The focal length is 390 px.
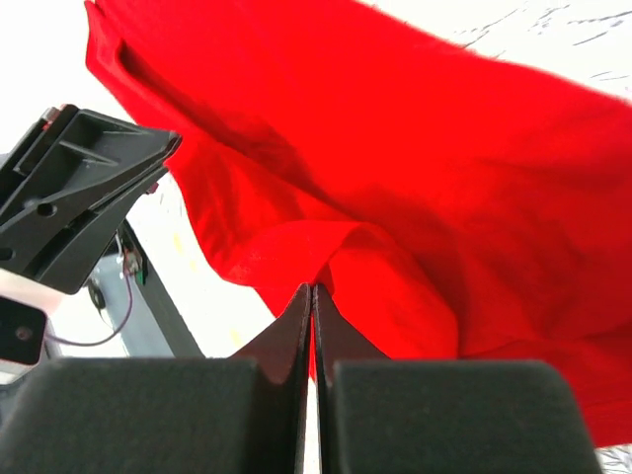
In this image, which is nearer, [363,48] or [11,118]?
[363,48]

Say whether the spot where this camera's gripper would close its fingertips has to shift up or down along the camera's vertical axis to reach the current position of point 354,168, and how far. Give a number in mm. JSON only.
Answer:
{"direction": "up", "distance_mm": 57}

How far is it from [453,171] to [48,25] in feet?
2.616

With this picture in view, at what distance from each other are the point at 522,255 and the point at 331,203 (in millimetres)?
105

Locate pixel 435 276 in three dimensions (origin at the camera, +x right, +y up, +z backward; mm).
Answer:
(54, -16, -176)

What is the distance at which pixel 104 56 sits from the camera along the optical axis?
0.484m

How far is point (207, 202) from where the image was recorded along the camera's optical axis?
302mm

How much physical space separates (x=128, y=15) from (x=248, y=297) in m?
0.323

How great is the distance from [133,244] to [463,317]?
585 mm

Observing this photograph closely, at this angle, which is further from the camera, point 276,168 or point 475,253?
point 276,168

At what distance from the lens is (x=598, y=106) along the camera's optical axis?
118 mm

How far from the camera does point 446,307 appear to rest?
17.3 cm

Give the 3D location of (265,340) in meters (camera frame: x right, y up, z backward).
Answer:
(-0.012, -0.023, -0.090)

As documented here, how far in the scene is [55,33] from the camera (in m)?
0.673

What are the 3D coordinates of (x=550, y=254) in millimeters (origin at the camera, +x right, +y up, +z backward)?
(85, -5, -140)

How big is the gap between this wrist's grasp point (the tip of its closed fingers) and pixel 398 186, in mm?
69

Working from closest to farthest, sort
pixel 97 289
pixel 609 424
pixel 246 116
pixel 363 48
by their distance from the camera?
pixel 609 424
pixel 363 48
pixel 246 116
pixel 97 289

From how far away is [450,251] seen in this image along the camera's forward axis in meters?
0.168

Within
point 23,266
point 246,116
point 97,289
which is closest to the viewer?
point 23,266

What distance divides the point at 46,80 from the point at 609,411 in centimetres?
91.1

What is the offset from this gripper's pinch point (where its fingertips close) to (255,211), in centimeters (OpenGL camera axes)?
(-4.0, 3.9, -11.2)

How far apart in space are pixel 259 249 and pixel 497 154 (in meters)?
0.165

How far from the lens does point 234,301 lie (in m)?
0.379

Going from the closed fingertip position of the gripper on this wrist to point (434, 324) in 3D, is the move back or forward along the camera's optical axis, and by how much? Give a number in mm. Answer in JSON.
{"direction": "forward", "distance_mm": 27}

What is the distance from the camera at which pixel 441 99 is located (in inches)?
6.10

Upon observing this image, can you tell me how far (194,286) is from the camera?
1.509 feet

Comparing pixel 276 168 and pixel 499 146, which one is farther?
pixel 276 168
